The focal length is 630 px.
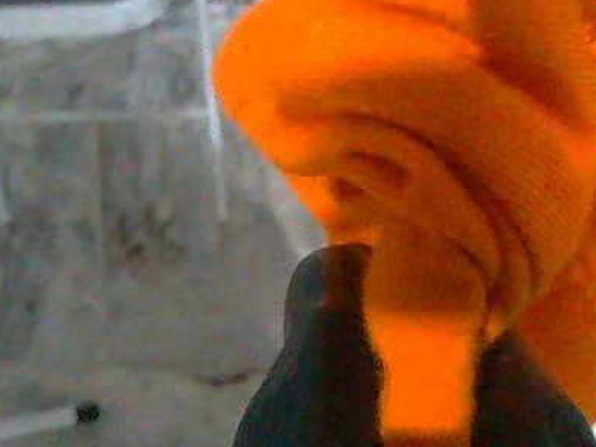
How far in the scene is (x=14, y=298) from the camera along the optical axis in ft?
3.337

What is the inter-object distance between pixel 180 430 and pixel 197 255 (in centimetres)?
29.5

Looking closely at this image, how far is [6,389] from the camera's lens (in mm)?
916

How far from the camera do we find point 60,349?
948 mm

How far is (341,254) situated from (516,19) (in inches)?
1.28

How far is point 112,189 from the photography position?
1158 mm

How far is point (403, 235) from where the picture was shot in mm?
64

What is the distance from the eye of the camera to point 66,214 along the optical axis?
44.41 inches

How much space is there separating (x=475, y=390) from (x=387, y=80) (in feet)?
0.105

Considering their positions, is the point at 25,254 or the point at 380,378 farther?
the point at 25,254

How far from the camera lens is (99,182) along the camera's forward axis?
1173mm

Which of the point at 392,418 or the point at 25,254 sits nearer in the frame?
the point at 392,418

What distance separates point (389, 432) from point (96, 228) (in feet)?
3.609

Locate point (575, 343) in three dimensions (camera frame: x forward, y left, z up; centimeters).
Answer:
(10.0, -4.7, -2.0)

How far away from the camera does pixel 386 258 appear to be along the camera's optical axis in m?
0.064

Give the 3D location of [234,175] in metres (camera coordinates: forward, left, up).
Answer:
(1.154, 0.114, 0.086)

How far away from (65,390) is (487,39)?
37.32 inches

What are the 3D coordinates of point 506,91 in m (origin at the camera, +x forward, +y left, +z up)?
(0.061, -0.021, 0.013)

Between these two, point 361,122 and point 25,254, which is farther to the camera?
point 25,254

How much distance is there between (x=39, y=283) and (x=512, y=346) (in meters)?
1.067

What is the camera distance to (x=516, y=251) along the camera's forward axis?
0.206ft
